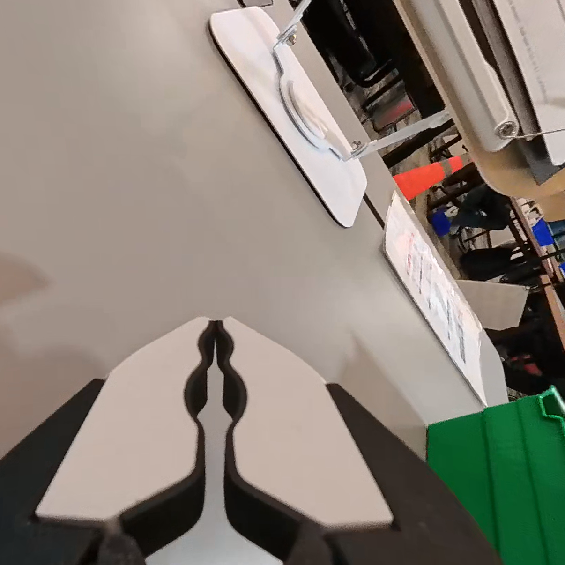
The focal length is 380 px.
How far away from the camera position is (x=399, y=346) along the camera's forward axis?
41.1 centimetres

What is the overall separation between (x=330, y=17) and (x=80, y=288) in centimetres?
204.4

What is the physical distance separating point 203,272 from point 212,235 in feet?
0.103

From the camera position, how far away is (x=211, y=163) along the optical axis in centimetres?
27.2

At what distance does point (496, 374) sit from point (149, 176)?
68.3 centimetres

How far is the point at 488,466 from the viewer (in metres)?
0.311

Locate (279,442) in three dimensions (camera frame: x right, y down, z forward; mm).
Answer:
(-1, 34, 77)

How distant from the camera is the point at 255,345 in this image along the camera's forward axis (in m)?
0.110

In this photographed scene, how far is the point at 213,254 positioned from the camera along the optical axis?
0.233m

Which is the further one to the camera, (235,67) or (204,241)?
(235,67)

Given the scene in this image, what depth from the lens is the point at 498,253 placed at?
4.761m

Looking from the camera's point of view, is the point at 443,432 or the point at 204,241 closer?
the point at 204,241

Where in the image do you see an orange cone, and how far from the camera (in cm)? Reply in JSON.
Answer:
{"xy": [425, 176], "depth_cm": 308.0}

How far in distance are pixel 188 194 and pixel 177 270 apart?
5.8cm

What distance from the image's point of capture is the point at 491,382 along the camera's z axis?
65.1 centimetres

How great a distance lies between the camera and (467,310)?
0.703 meters

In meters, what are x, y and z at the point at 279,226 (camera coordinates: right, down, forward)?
(-0.006, -0.042, 0.312)
